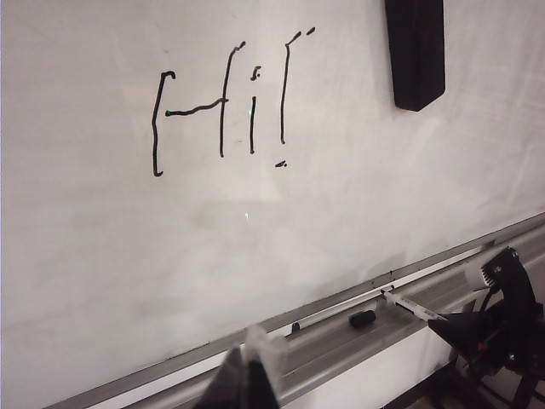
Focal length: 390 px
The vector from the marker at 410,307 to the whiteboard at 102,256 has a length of 0.397 meters.
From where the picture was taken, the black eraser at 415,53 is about 0.367 meters away.
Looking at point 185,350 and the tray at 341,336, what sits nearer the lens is point 185,350.
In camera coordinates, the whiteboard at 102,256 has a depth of 0.291 meters.
